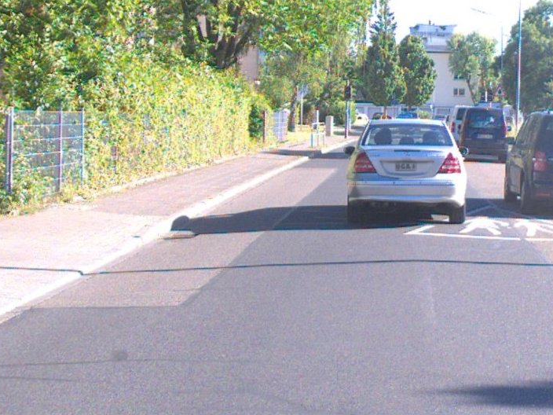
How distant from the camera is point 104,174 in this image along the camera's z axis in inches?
908

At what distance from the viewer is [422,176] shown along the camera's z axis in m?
16.7

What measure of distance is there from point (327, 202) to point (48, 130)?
16.1 feet

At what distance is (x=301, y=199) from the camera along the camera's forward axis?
23.6 metres

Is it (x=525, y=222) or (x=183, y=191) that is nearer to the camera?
(x=525, y=222)

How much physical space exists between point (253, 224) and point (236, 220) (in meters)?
0.97

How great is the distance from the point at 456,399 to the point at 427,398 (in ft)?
0.52

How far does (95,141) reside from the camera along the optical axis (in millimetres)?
22331

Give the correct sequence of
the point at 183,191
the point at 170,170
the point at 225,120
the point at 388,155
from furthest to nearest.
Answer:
the point at 225,120 > the point at 170,170 > the point at 183,191 > the point at 388,155

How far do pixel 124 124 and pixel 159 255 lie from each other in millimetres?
9661

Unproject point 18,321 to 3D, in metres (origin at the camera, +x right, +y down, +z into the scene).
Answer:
(-1.98, 0.83, 10.18)

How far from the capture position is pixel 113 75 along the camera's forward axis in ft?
78.5

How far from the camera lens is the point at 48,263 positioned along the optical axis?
13850 mm

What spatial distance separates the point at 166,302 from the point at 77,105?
38.5 ft

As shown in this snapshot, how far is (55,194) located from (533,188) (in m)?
7.47

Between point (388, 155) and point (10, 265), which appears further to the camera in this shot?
point (388, 155)

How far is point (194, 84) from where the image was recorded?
32.2 metres

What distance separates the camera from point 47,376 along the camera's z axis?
7.98 m

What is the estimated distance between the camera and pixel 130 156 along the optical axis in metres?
25.0

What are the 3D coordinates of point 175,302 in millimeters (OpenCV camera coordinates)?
(-854, 761, 11065)

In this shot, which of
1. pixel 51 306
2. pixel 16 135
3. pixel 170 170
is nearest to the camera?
pixel 51 306

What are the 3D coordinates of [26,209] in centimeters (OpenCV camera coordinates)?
(-345, 1, 1810)
